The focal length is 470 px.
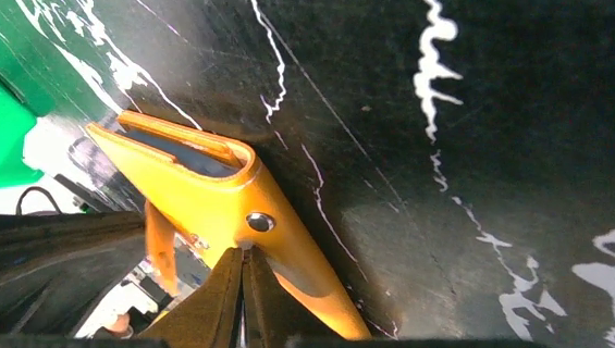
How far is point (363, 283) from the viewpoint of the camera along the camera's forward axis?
0.439 ft

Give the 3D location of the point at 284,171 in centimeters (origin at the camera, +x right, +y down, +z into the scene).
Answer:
(-0.5, -0.1, 10.8)

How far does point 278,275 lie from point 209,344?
0.067 meters

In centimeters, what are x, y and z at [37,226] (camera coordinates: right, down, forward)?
(-9.2, 1.8, 15.0)

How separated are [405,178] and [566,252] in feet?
0.080

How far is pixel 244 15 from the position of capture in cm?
7.2

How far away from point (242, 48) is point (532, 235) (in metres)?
0.053

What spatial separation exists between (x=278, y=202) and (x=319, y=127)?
3.4 centimetres

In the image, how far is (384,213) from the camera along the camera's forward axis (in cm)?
9.3

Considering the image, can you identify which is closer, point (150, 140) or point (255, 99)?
point (255, 99)

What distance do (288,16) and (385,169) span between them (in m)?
0.030

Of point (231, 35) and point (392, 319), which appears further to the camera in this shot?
point (392, 319)

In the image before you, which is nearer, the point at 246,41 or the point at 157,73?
the point at 246,41

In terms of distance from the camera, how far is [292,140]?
0.094 meters

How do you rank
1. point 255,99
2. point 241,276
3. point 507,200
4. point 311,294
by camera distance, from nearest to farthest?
point 507,200 → point 255,99 → point 241,276 → point 311,294

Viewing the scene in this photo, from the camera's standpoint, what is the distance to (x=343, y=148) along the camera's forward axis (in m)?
0.084

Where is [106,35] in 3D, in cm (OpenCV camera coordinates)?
(-4.9, -3.4, 11.0)

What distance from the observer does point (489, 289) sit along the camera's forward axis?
0.300 ft

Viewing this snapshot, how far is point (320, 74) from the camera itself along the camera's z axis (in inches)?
2.83

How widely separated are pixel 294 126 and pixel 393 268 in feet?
0.146

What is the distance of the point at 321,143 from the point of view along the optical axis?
0.087 metres

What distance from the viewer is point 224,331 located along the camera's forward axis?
3.11 inches

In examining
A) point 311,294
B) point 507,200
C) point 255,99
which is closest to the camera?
point 507,200
